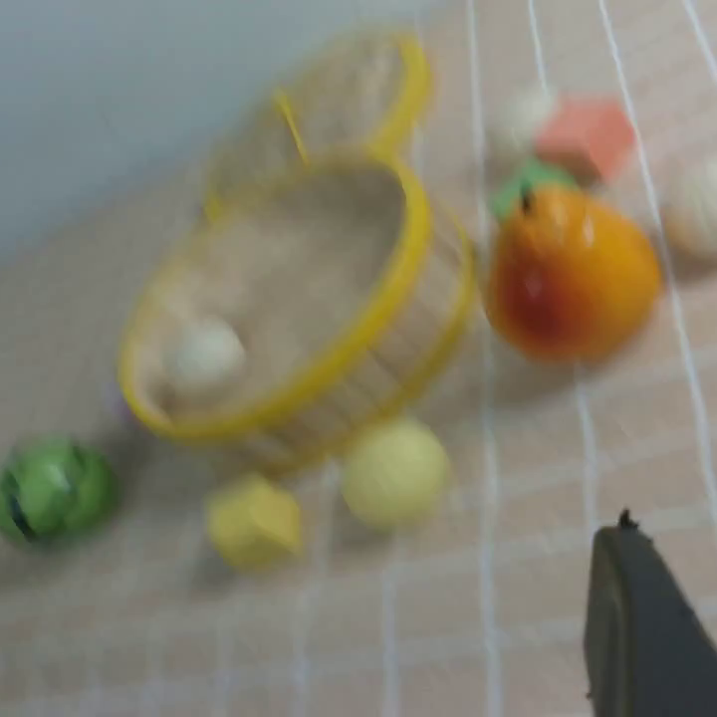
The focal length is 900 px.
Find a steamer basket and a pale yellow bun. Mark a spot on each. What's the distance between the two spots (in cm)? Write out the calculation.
Steamer basket: at (403, 249), depth: about 44.6 cm
Pale yellow bun: at (395, 473), depth: about 41.0 cm
Gap in the image plane: about 10.7 cm
Depth gap = 44.6 - 41.0 = 3.6 cm
Total distance = sqrt(gap in the image plane^2 + depth gap^2) = sqrt(10.7^2 + 3.6^2) = 11.3 cm
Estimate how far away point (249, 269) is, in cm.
57.2
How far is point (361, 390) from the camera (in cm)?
45.6
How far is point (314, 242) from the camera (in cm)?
54.3
